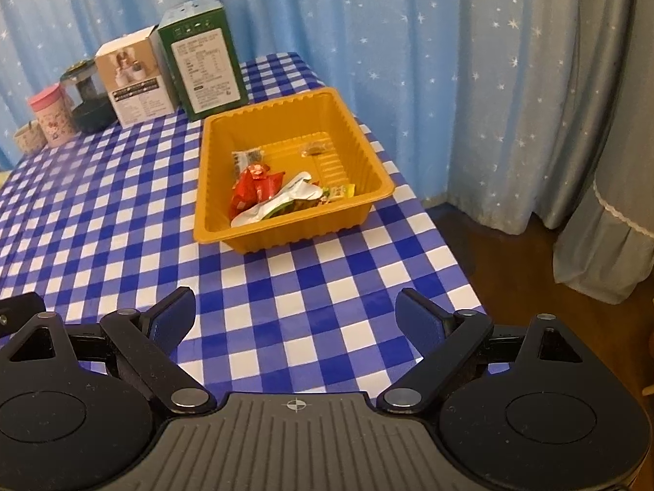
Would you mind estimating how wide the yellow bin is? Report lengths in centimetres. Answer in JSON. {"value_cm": 21.1}
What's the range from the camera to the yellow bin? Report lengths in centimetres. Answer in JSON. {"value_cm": 56.5}
